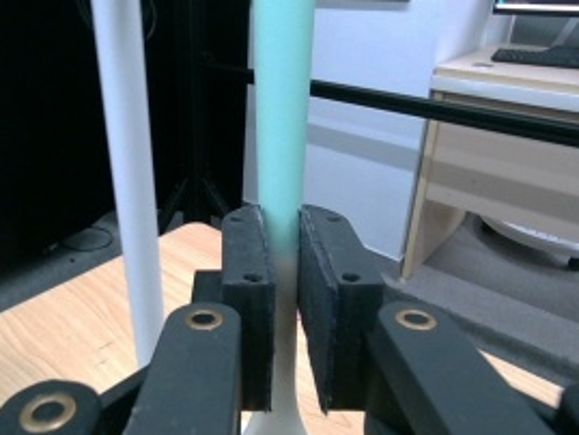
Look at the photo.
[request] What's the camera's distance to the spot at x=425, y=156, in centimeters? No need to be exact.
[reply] 148
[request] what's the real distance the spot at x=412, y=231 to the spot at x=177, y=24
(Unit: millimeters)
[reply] 1001
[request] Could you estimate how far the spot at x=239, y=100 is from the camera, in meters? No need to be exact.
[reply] 1.62
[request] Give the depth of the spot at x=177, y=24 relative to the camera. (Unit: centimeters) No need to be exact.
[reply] 138
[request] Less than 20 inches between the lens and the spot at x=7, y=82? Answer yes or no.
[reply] No.
